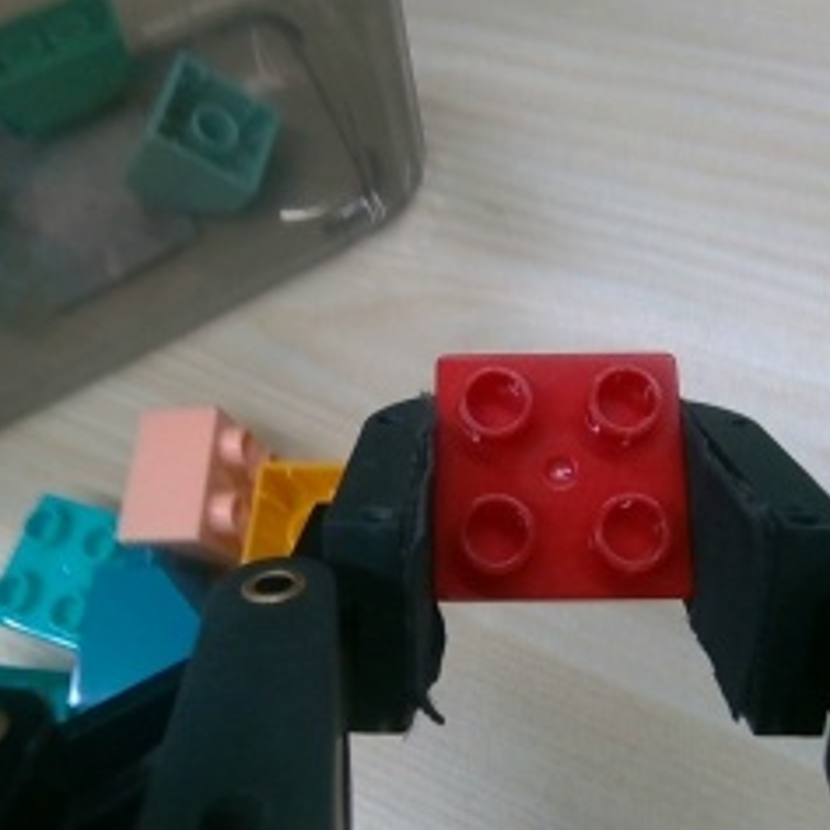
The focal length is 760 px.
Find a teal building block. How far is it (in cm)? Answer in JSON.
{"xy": [197, 166], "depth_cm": 21.6}
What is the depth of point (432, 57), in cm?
25.3
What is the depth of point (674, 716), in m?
0.17
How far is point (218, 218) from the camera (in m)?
0.23
